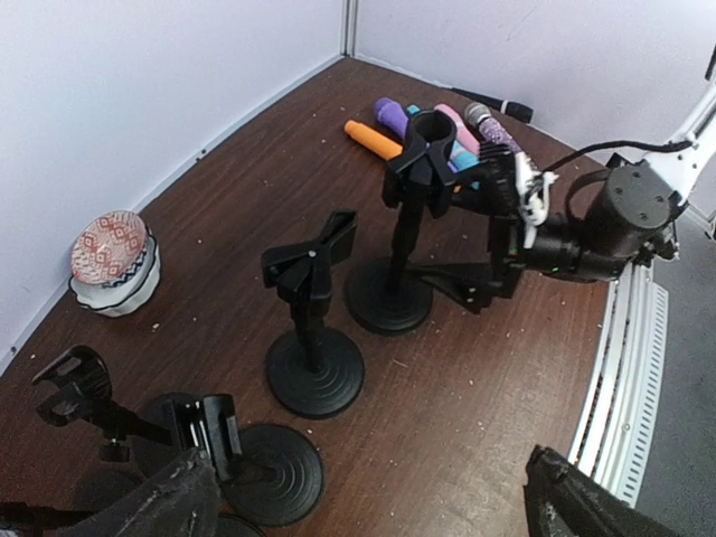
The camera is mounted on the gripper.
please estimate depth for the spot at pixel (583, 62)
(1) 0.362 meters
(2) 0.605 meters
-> 2
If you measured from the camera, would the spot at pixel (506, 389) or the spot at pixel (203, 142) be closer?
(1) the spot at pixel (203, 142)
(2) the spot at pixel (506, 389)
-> 2
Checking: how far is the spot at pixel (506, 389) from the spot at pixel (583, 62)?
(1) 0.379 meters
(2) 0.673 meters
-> 2
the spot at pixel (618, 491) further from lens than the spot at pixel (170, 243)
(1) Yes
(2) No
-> 2
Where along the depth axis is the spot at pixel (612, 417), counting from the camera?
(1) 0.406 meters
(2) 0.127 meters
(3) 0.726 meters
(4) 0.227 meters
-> 1
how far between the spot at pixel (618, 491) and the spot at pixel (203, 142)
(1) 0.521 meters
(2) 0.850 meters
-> 2
